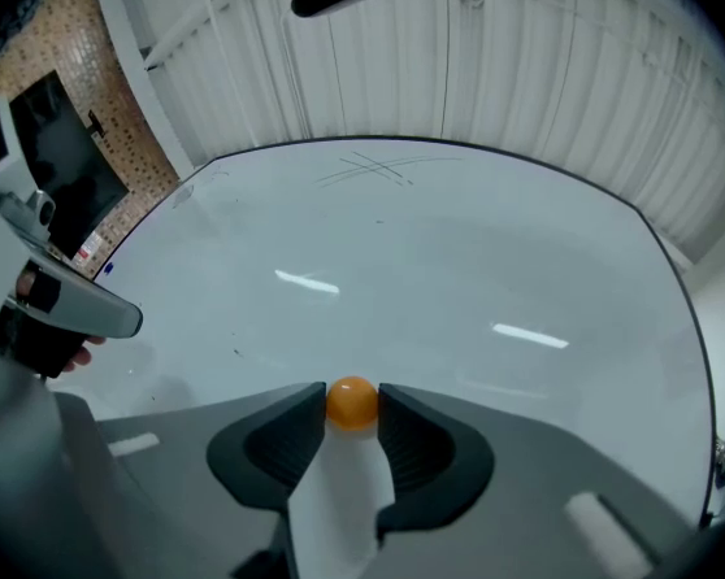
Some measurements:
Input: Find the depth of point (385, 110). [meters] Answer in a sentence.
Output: Measured from the camera, point (385, 110) is 1.144 m away.
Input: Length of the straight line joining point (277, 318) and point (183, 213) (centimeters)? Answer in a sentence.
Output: In the real scene, point (277, 318) and point (183, 213) are separated by 36.0 cm, point to point.
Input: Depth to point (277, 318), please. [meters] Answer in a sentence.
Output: The camera sees point (277, 318) at a depth of 0.142 m.
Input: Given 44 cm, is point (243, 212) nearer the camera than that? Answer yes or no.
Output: Yes.
